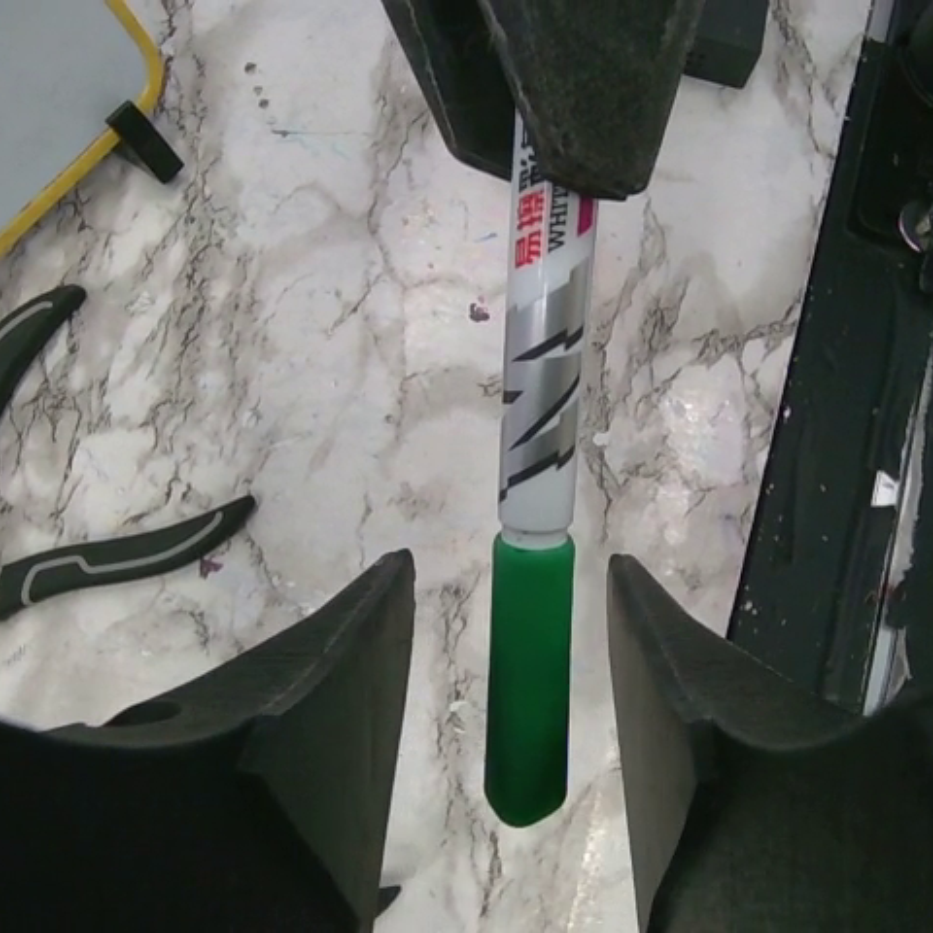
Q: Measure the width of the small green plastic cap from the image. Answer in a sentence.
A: In reality, the small green plastic cap is 0.01 m wide.
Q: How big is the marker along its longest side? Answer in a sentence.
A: The longest measurement of the marker is around 0.08 m.
